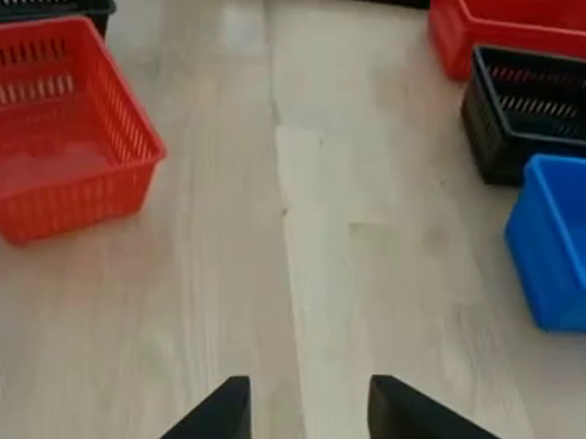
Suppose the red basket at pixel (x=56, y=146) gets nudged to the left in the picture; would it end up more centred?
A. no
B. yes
A. no
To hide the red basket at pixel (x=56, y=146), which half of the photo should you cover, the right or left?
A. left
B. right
A. left
